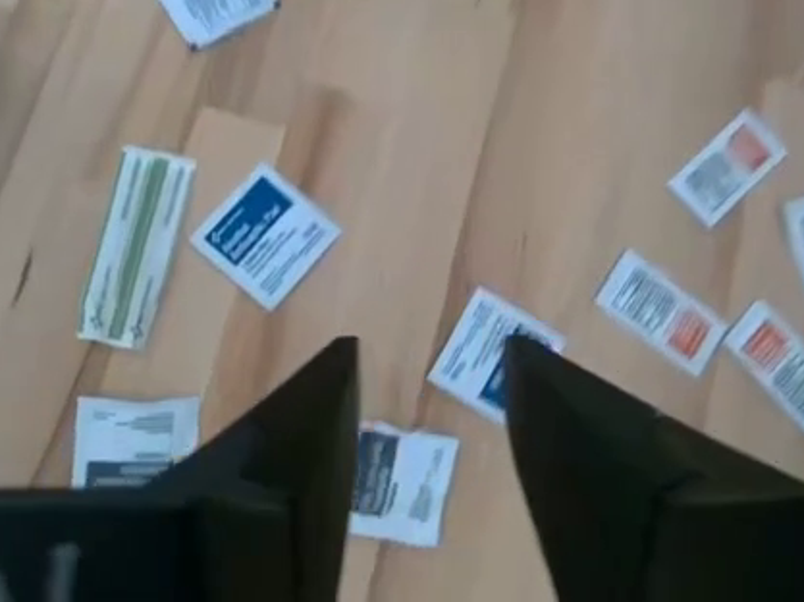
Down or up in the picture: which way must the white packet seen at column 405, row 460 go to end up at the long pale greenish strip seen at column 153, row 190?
up
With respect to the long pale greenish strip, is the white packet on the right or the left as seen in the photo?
right
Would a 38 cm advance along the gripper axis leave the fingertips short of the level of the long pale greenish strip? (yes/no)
no
